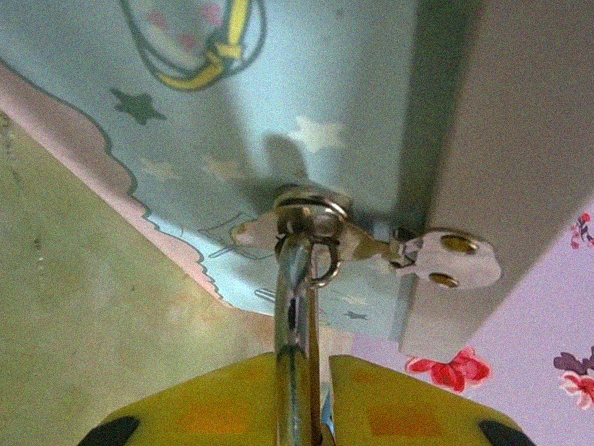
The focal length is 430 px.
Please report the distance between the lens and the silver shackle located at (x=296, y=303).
2.6 in, roughly.

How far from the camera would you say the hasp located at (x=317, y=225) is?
Maybe 2.7 in.

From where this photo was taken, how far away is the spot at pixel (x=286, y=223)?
Roughly 2.7 in from the viewpoint.

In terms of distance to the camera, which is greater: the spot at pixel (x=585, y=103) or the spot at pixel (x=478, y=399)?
The spot at pixel (x=478, y=399) is farther.

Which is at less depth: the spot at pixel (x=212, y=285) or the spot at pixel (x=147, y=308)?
The spot at pixel (x=147, y=308) is in front.

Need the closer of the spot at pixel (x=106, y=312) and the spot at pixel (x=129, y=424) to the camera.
The spot at pixel (x=129, y=424), it seems.

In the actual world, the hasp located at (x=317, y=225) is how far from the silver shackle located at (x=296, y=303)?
I get 0.5 in.

